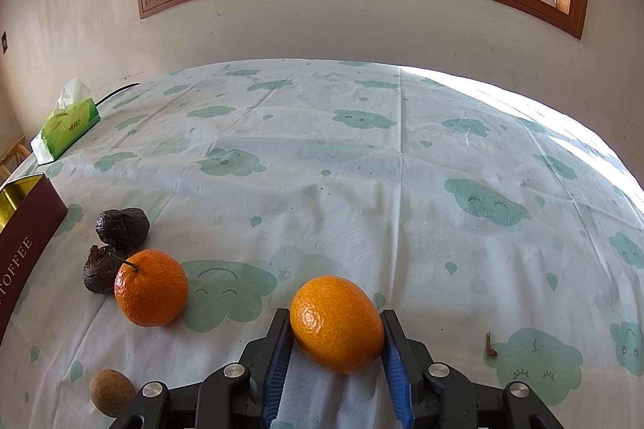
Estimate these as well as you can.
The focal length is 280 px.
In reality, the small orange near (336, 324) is 1.6 inches wide.
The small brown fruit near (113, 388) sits 3.2 inches from the camera.
